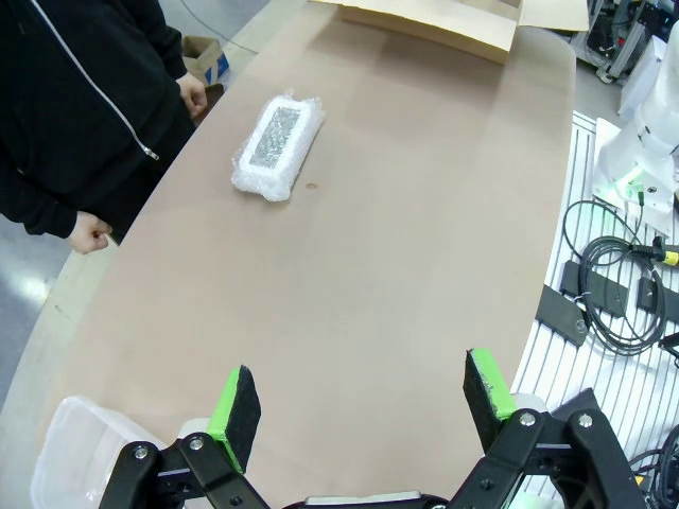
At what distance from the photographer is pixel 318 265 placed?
1.654 feet

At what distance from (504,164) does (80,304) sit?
173.3 centimetres

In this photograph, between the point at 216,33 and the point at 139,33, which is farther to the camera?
the point at 216,33

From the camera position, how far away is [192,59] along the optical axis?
1.656m

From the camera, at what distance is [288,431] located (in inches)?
17.04

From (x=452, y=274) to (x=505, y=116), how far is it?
0.302 metres

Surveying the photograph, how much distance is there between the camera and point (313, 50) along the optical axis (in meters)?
0.652

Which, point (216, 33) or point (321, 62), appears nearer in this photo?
point (321, 62)

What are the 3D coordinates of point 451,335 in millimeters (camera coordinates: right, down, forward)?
(142, 97, 461)

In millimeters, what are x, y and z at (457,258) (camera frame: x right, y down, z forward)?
(159, 0, 495)

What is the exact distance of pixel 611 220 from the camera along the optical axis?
647mm

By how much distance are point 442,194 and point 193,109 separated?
0.592 meters

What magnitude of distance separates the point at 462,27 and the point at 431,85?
128 mm

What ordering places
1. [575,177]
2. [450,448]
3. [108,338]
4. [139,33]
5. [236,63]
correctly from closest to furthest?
[450,448] < [108,338] < [139,33] < [575,177] < [236,63]

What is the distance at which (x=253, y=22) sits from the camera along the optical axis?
2060 mm

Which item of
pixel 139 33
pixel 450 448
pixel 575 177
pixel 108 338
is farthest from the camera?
pixel 575 177

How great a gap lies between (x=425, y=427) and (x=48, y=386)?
1738mm

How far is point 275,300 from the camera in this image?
0.491 m

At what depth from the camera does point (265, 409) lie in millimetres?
443

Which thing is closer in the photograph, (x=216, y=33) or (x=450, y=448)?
(x=450, y=448)

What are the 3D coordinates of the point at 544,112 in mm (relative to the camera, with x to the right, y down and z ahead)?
(362, -255, 571)

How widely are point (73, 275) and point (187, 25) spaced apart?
1507 millimetres

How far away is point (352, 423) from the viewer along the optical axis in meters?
0.432
